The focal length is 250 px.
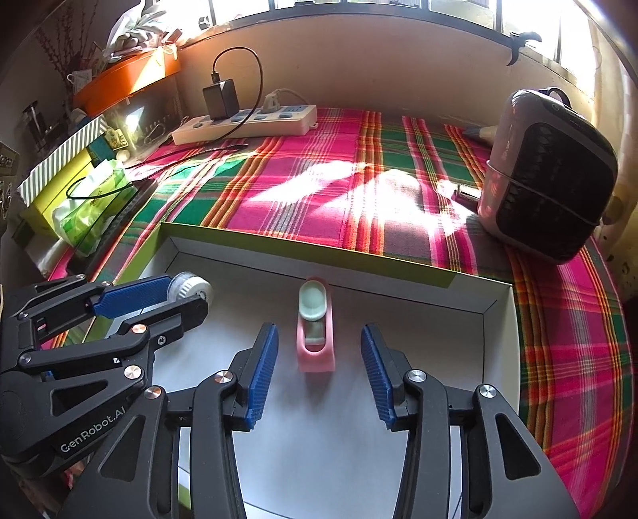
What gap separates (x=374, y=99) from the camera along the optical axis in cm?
36.7

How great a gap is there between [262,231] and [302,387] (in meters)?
0.12

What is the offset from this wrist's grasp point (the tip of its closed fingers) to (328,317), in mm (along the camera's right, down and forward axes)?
(5, -12, -7)

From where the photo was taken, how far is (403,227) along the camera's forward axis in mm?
187

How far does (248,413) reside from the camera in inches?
2.60

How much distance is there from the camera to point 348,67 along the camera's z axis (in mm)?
332

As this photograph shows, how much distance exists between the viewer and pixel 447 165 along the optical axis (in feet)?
0.82

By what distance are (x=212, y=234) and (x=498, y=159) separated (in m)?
0.21

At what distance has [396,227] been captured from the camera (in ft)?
0.61

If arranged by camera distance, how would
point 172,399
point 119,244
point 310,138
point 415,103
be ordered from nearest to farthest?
point 172,399, point 119,244, point 310,138, point 415,103

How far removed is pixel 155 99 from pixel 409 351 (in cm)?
61.7

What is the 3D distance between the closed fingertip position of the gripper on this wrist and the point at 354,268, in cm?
4.2

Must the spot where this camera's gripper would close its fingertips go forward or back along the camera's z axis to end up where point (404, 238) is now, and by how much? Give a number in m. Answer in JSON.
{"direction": "forward", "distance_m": 0.050}

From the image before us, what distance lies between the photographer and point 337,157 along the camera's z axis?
261 mm

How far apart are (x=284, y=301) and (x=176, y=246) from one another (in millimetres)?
108

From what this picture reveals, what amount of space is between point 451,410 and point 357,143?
304 millimetres

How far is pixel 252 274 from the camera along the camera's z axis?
6.50 inches

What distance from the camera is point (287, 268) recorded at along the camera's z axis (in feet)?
0.51

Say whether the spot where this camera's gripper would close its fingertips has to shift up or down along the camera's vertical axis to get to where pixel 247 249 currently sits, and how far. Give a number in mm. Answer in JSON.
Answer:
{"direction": "up", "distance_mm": 48}

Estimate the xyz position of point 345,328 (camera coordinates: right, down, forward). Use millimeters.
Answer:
(17, 35, 139)

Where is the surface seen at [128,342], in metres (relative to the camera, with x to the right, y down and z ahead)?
(-0.077, 0.031, 0.076)

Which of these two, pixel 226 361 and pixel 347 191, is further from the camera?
pixel 347 191

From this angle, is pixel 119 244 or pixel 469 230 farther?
pixel 119 244

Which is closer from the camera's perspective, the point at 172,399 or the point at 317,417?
the point at 172,399

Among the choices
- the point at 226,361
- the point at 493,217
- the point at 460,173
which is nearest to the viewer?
the point at 226,361

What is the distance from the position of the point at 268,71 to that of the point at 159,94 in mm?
249

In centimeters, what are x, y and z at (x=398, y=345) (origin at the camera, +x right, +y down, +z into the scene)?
(4.6, 4.4, 13.0)
